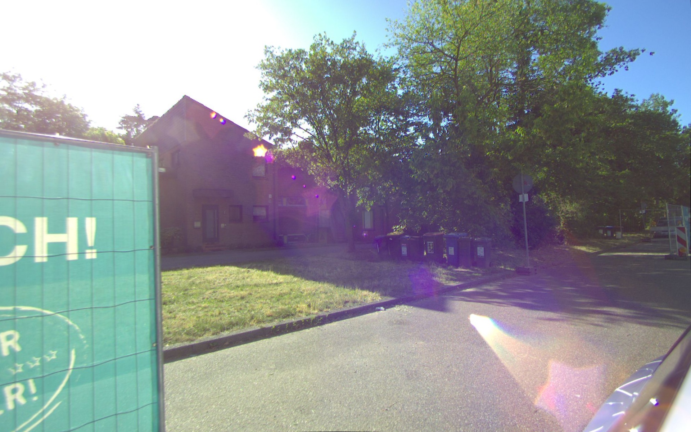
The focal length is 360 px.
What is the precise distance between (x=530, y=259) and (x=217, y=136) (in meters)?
17.8

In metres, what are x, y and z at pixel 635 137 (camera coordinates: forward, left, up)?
(24.75, -20.40, 4.96)

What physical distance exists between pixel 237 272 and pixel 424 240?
6.45 m

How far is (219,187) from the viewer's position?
2159 cm

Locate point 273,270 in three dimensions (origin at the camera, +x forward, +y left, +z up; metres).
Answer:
(10.60, 1.99, -1.67)

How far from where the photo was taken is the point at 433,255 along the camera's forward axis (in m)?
12.3

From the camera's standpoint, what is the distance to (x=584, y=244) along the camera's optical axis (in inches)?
686

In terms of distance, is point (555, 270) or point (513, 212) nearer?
point (555, 270)

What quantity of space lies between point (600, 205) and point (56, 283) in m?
27.2

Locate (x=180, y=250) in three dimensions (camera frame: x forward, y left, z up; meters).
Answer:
(19.19, 8.62, -1.98)

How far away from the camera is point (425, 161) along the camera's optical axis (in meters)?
9.42

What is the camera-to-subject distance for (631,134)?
24400 mm

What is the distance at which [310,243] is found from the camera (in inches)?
981

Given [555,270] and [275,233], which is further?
[275,233]

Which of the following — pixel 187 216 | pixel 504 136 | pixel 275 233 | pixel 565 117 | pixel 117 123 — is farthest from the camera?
pixel 117 123

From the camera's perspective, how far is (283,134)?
48.0 feet

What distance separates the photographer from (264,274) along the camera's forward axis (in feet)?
33.4

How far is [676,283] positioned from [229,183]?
2035 cm

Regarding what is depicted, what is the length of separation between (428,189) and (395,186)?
4.79 ft

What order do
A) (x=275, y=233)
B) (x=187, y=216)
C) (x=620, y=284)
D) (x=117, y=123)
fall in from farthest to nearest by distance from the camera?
(x=117, y=123), (x=275, y=233), (x=187, y=216), (x=620, y=284)

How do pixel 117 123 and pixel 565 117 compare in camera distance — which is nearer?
pixel 565 117

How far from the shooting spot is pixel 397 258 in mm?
13395

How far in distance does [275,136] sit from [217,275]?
20.9ft
